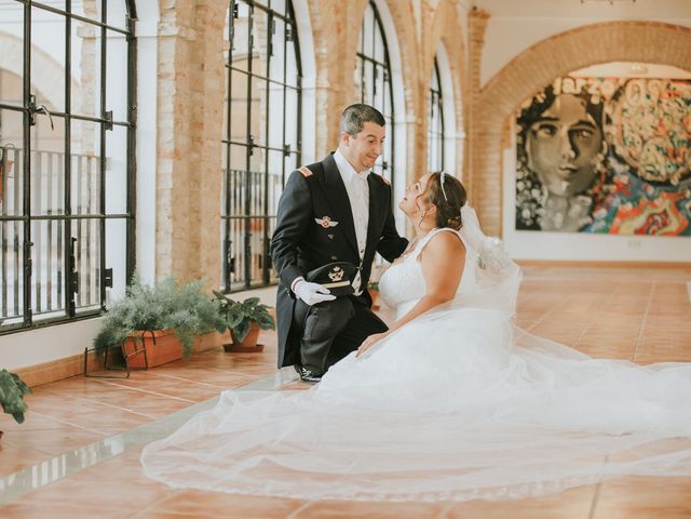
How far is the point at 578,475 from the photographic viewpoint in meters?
4.16

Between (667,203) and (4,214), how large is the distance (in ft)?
54.6

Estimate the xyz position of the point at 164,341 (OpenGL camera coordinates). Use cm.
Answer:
(-123, -55, -752)

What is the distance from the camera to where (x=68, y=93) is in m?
7.30

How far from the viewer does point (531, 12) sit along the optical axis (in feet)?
66.6

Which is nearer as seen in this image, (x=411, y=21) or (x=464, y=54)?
(x=411, y=21)

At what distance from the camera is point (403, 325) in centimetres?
562

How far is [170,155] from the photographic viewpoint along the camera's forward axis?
319 inches

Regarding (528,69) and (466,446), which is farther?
(528,69)

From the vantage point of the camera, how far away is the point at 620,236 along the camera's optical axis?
21.3 metres

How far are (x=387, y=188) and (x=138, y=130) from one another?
2.42 metres

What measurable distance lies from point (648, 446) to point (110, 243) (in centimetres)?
466

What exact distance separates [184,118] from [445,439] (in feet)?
14.5

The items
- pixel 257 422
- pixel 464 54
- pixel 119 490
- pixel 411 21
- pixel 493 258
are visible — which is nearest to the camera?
pixel 119 490

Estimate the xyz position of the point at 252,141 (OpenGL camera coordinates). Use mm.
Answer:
(-877, 1111, -10383)

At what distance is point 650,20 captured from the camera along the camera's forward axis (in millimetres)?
19766

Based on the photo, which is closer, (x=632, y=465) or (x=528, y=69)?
(x=632, y=465)

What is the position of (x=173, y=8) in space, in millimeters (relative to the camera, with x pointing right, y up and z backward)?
(-1249, 1820, -8016)

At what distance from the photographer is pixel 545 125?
21.5 metres

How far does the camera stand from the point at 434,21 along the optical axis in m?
16.9

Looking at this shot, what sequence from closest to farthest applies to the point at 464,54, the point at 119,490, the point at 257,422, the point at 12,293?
the point at 119,490, the point at 257,422, the point at 12,293, the point at 464,54

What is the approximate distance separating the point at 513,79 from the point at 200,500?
57.0 ft

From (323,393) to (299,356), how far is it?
110 centimetres
